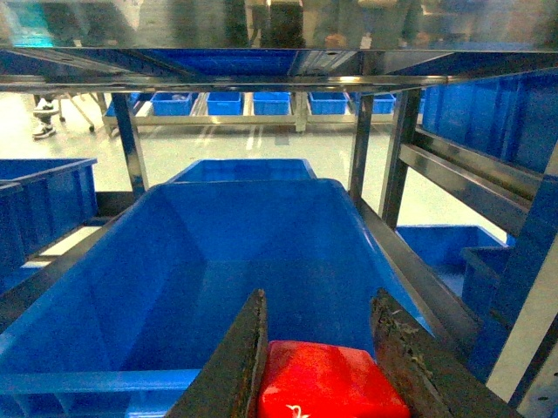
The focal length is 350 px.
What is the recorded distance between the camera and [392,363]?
0.262 feet

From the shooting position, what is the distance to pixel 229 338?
0.247 feet

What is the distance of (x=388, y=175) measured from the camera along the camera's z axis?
3.315ft

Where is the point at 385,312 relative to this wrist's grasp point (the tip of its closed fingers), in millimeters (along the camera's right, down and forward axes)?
(16, 0, -17)

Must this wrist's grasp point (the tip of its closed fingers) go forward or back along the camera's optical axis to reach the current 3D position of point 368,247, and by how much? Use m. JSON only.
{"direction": "forward", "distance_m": 0.296}

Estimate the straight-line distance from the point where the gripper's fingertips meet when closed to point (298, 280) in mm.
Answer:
533

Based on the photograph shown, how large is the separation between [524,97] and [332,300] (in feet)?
1.542

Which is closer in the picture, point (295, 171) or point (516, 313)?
point (516, 313)

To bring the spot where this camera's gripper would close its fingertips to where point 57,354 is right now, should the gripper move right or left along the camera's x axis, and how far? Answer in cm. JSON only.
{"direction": "left", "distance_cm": 20.7}

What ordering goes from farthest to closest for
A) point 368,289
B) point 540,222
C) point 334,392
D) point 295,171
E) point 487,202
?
1. point 295,171
2. point 487,202
3. point 368,289
4. point 540,222
5. point 334,392

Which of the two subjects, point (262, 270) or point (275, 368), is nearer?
point (275, 368)

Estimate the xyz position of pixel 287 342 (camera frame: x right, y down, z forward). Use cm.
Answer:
(0.1, 3.4, 9.5)

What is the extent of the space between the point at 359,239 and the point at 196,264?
36.4 centimetres

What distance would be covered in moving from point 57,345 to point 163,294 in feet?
0.912

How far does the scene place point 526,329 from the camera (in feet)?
1.103

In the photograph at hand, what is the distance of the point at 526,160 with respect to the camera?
57.9 centimetres

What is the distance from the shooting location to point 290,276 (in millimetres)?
638

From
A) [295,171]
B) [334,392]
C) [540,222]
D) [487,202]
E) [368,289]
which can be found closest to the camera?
[334,392]

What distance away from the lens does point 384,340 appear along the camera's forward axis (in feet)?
0.277

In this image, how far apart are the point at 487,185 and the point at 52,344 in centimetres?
64.7

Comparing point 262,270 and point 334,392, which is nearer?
point 334,392

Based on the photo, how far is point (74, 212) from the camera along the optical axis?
98.1cm

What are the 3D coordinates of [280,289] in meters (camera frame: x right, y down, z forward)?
(-0.006, 0.125, 0.605)

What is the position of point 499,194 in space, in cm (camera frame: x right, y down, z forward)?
(34.5, -3.7, 55.7)

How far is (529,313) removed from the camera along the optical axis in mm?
326

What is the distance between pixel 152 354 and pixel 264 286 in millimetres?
217

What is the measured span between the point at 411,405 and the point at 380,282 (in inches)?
11.07
